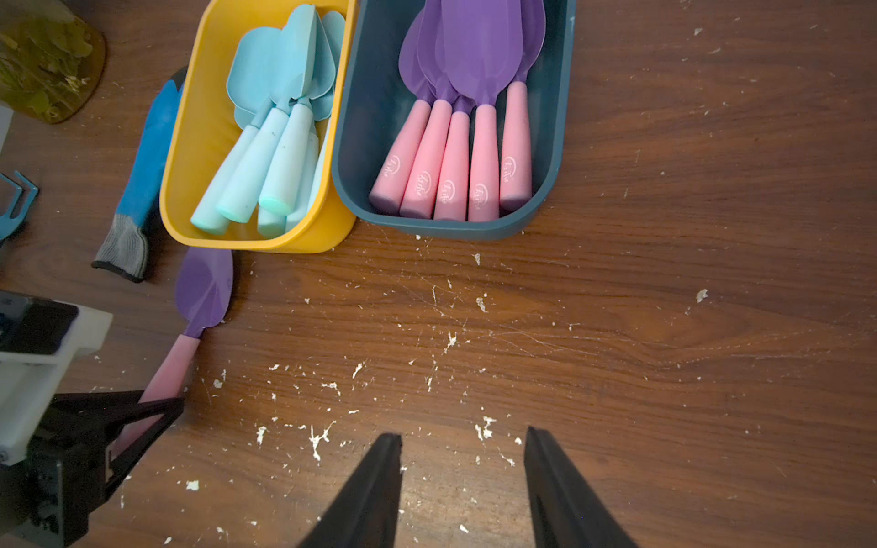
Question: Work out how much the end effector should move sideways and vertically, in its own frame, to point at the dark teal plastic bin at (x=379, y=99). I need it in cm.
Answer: left 6.8; up 9.7

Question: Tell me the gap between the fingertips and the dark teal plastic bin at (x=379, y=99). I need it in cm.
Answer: 27.4

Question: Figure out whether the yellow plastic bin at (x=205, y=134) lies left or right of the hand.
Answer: left

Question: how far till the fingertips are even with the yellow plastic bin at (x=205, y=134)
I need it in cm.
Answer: 25.7

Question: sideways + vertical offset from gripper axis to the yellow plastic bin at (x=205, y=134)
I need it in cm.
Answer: left 24.1; up 7.0

